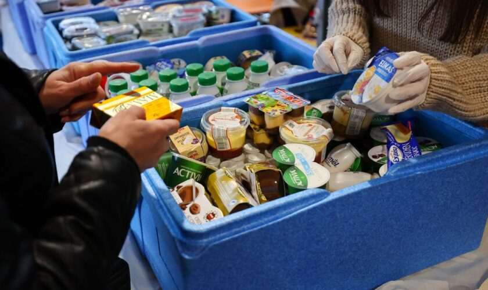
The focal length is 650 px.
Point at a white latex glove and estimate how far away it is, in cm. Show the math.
Position in the image: (409, 82)
Endpoints: (402, 111), (416, 51)
Size in the image = sqrt((416 - 402)^2 + (111 - 51)^2) = 62 px
True size ≈ 10.2 cm
Distance = focal length * true size / size in the image = 650 * 10.2 / 62 = 106.9 cm
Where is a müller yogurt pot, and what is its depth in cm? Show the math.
Position in the image: (376, 82)
Endpoints: (368, 107), (387, 49)
Size in the image = sqrt((387 - 368)^2 + (107 - 49)^2) = 61 px
True size ≈ 10.4 cm
Distance = focal length * true size / size in the image = 650 * 10.4 / 61 = 110.8 cm
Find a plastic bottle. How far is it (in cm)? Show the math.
Position in the image: (347, 180)
Endpoints: (327, 184), (376, 174)
Size in the image = sqrt((376 - 327)^2 + (184 - 174)^2) = 50 px
True size ≈ 8.9 cm
Distance = focal length * true size / size in the image = 650 * 8.9 / 50 = 115.7 cm
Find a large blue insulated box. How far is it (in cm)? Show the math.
Position in the image: (233, 51)
Endpoints: (83, 60), (313, 53)
Size in the image = sqrt((313 - 83)^2 + (60 - 53)^2) = 230 px
True size ≈ 61.9 cm
Distance = focal length * true size / size in the image = 650 * 61.9 / 230 = 174.9 cm
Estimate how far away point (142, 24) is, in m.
1.924
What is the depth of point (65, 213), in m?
0.833
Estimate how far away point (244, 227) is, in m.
0.981
